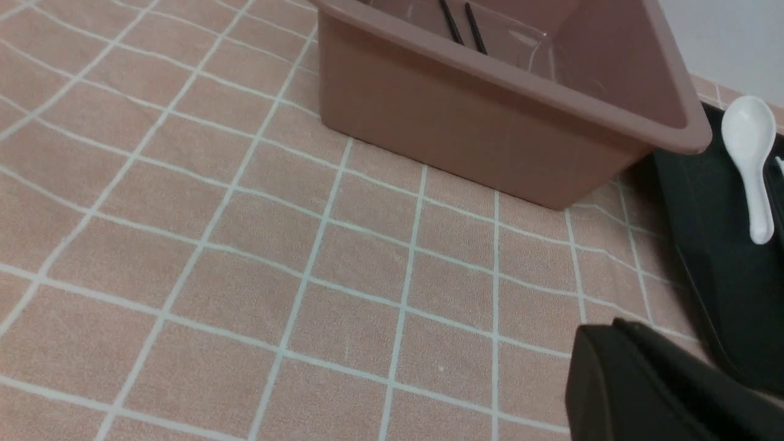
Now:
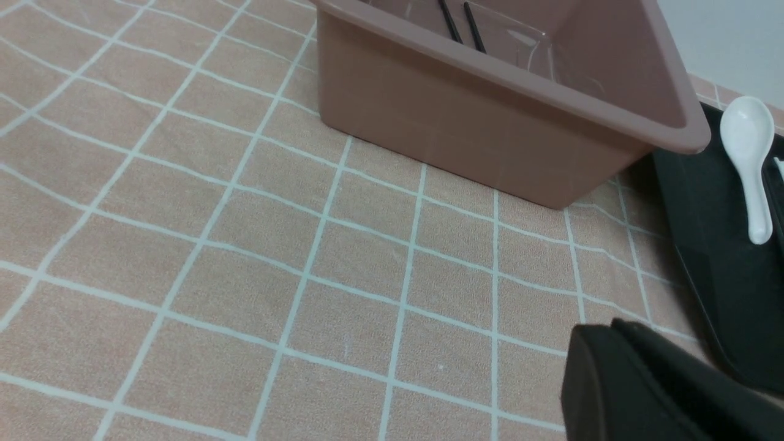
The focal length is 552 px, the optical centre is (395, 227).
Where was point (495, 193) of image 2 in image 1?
[496, 194]
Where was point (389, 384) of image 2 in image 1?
[389, 387]
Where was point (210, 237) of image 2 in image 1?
[211, 240]
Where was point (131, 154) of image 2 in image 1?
[132, 156]
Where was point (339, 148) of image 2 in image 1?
[340, 150]
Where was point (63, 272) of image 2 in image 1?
[64, 275]
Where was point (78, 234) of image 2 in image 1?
[79, 237]
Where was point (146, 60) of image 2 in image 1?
[147, 63]
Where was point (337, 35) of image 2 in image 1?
[338, 37]
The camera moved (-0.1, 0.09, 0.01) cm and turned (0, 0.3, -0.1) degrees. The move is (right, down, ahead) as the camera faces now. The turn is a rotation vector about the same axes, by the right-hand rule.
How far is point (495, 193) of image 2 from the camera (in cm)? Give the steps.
Same point in image 1: (496, 194)
Lens distortion: small
With the camera's turn undone = (496, 194) rotated by (0, -0.3, 0.1) degrees = (493, 194)
Disparity in x = 493 - 495 = -2 px, too small to triangulate
Estimated depth ≈ 33.3 cm
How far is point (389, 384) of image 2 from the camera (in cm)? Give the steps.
Same point in image 1: (389, 387)
Lens distortion: small
With the camera's turn undone = (389, 387) rotated by (0, -0.3, 0.1) degrees = (386, 387)
Disparity in x = 386 - 389 = -3 px, too small to triangulate
Estimated depth ≈ 22.7 cm
